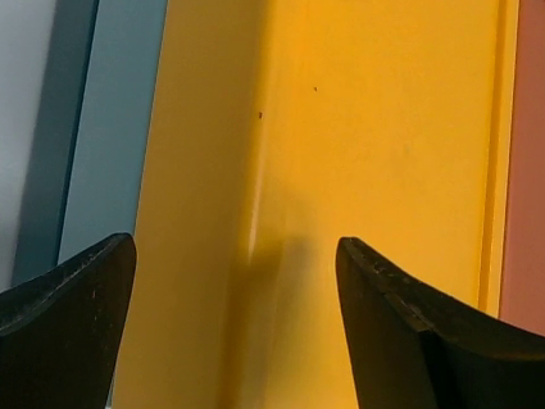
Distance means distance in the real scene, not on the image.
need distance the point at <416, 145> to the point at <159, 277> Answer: 0.114 m
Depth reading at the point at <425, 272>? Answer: 0.210 m
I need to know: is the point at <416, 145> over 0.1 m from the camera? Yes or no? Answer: Yes
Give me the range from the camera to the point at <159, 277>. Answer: 0.176 m
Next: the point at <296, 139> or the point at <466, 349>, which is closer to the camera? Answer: The point at <466, 349>
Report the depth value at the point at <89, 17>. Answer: 0.271 m
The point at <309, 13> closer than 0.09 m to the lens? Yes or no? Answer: No
